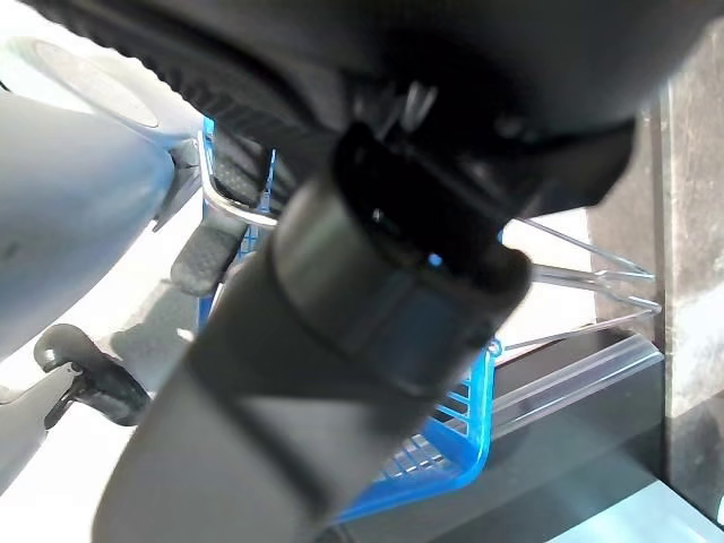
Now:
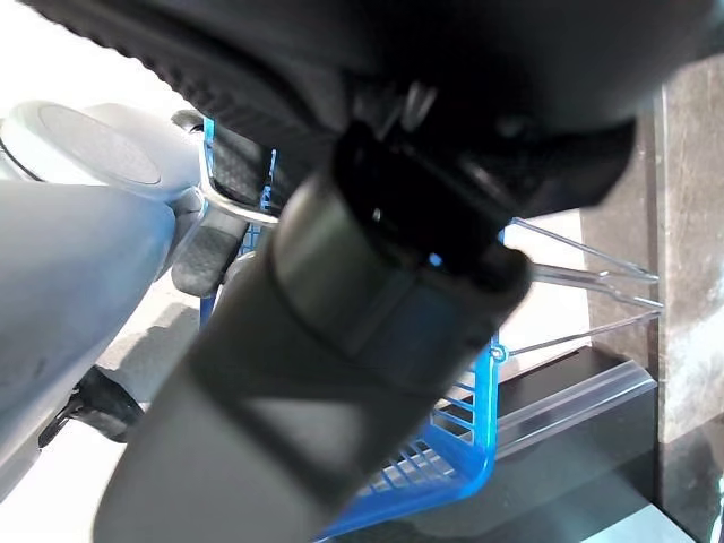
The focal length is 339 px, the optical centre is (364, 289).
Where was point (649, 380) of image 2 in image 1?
[656, 353]
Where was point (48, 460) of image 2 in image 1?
[53, 443]
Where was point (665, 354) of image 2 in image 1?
[672, 326]
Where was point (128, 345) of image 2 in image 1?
[130, 327]
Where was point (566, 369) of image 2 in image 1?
[570, 346]
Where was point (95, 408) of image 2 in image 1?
[99, 391]
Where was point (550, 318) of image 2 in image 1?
[554, 295]
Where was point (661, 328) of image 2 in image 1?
[668, 300]
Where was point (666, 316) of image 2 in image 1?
[673, 286]
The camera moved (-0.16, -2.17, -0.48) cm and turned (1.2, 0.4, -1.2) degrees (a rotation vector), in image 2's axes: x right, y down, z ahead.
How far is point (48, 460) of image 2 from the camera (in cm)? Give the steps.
In image 1: (53, 443)
Lens distortion: small
Corrected for the turn = (53, 443) rotated by (-1.2, -0.4, 1.2) degrees = (42, 446)
Shift in y = 446 − 460 = -14 px
Pixels from centre = 446 − 289 = 157 px
Depth = (focal length × move down − pixels from centre × move ahead) / shift = (339 × (-2.17) − 157 × (-0.48)) / (-14) = (-735.63 − (-75.36)) / (-14) = -660.27 / (-14) = 47.2 cm
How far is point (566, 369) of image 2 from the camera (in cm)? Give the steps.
In image 1: (570, 346)
Lens distortion: small
Corrected for the turn = (570, 346) rotated by (-1.2, -0.4, 1.2) degrees = (566, 357)
Shift in y = 357 − 369 = -12 px
Pixels from centre = 357 − 289 = 68 px
Depth = (focal length × move down − pixels from centre × move ahead) / shift = (339 × (-2.17) − 68 × (-0.48)) / (-12) = (-735.63 − (-32.64)) / (-12) = -702.99 / (-12) = 58.6 cm
